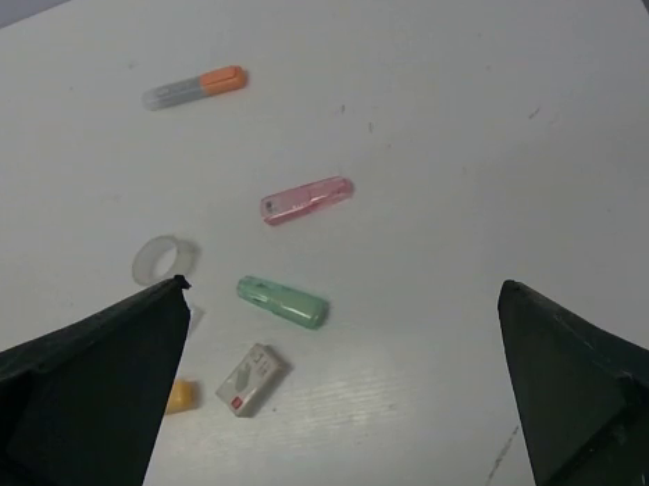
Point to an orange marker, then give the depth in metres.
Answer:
(195, 85), 0.585 metres

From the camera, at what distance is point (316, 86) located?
0.543 m

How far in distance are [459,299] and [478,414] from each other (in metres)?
0.089

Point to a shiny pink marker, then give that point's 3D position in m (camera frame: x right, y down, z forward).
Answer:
(306, 200), at (-0.016, -0.038, 0.493)

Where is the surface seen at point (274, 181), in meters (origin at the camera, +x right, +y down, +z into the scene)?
(-0.047, -0.059, 0.525)

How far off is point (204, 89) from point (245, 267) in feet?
0.671

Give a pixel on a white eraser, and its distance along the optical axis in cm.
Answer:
(249, 376), 45.6 cm

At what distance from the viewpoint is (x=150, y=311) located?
129 millimetres

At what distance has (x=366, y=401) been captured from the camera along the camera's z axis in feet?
1.422

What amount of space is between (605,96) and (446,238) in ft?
0.598

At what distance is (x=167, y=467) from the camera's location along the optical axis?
1.548 ft

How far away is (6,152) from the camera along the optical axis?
656mm

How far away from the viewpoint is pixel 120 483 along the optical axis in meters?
0.114

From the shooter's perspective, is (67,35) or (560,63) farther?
(67,35)

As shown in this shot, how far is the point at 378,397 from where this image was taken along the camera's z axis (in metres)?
0.431

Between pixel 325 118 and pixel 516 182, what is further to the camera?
pixel 325 118

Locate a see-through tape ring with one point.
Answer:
(159, 260)

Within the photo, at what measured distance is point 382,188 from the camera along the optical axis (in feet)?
1.592

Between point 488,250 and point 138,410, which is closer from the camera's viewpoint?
point 138,410

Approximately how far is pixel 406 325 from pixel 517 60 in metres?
0.261

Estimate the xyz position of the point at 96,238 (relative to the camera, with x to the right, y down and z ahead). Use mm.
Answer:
(-232, -5, 572)
